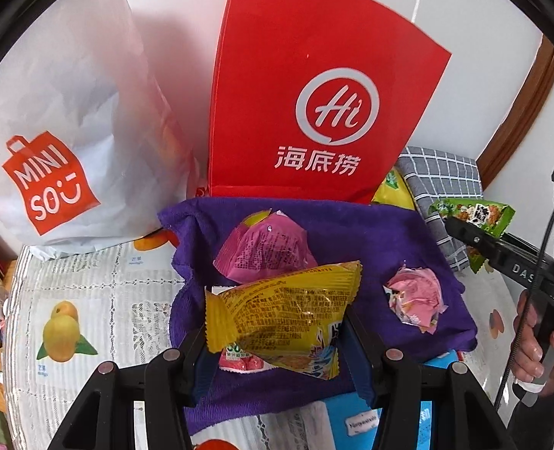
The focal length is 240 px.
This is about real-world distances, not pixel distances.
Give an estimate of the distance between point (216, 152) and point (302, 310). Say it as you would aloud.

Seventeen centimetres

So how far away from us is point (94, 256) in this picture? Say it as you would aloud.

Twenty-one centimetres

For this image, determine the depth of point (302, 310). Say it as you would aloud.

Nine centimetres

What's the depth to point (216, 152)? Say it as you would aloud.

Twenty-one centimetres

